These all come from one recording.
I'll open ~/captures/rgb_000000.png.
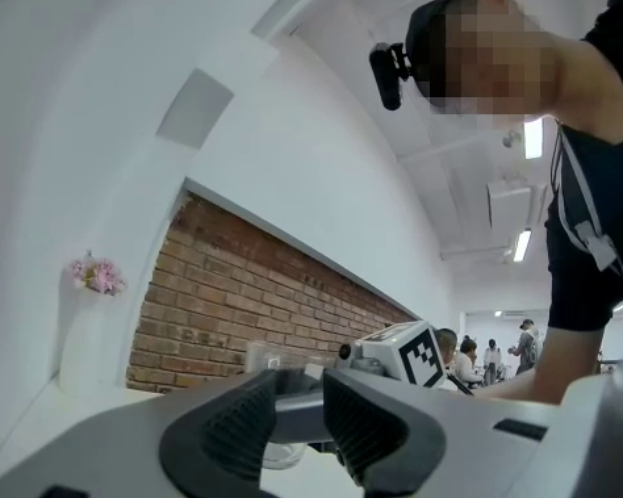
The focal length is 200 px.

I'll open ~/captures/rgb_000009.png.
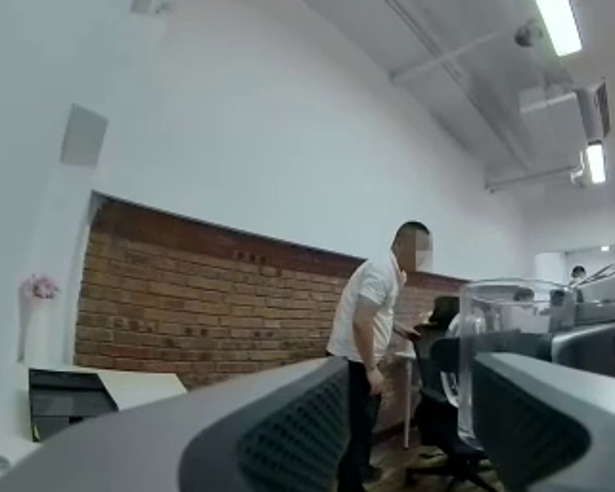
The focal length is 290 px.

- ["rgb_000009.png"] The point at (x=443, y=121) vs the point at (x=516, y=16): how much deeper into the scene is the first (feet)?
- by 4.1 feet
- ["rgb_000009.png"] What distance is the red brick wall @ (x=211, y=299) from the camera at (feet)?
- 4.7 feet, roughly.
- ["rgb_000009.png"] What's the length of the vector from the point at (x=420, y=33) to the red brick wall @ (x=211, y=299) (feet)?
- It comes to 6.9 feet.
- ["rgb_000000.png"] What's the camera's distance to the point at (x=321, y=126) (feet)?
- The point at (x=321, y=126) sits about 3.7 feet away.
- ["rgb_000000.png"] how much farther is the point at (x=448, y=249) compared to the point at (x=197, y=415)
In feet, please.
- My estimate is 10.3 feet.
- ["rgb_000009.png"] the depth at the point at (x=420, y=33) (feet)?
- That's 5.3 feet.
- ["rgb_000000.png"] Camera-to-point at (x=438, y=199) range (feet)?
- The depth is 8.0 feet.
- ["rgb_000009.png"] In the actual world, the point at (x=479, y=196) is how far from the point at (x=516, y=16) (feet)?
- About 6.9 feet.
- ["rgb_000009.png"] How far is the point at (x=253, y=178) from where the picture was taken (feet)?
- I'd estimate 4.7 feet.
